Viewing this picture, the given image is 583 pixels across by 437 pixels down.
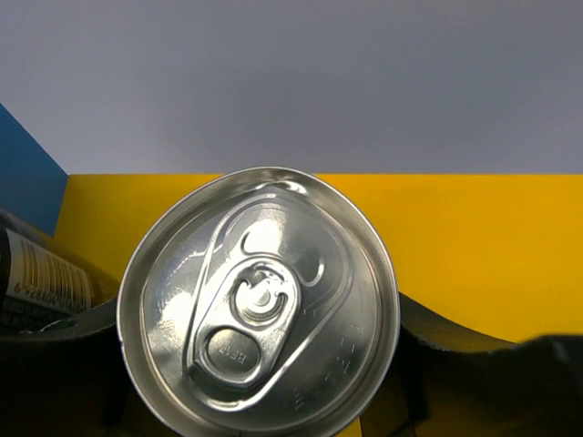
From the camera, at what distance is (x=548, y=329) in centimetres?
21.8

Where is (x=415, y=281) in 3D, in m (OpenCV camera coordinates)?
(0.079, 0.038, 0.224)

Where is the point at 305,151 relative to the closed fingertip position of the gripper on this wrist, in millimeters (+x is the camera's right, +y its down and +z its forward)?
(24, -99, 268)

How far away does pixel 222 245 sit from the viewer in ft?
0.282

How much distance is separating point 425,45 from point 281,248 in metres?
0.286

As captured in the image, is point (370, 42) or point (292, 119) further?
point (292, 119)

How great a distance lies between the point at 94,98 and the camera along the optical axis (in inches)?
13.69

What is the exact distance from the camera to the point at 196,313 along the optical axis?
0.078 m

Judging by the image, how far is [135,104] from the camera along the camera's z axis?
359mm

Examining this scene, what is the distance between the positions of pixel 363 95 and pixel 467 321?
230 mm

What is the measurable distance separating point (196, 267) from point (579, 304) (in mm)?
253

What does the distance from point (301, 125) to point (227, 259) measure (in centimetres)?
32.4

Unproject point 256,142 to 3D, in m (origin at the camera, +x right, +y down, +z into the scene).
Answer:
(-0.038, -0.089, 0.406)

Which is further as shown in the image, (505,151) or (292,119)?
(505,151)

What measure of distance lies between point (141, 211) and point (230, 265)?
0.556 ft

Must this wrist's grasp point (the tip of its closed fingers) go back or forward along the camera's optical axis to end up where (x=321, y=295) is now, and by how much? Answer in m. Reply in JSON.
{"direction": "back", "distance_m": 0.068}

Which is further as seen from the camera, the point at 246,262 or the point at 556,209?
the point at 556,209

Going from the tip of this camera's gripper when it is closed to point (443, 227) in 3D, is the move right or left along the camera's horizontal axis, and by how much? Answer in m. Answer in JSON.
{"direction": "right", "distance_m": 0.109}

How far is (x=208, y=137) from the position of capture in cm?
39.7

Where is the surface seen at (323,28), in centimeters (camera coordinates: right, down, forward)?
(2.7, -15.3, 28.2)

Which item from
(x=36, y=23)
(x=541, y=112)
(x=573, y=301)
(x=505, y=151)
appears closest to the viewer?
(x=573, y=301)

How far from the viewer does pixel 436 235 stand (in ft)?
0.780

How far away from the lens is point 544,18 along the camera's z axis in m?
0.275

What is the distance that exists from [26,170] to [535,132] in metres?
0.473

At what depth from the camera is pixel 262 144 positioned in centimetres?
40.8

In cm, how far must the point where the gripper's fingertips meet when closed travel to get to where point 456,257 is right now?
14.2

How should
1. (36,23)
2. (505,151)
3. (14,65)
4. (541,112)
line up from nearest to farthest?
(36,23) → (14,65) → (541,112) → (505,151)
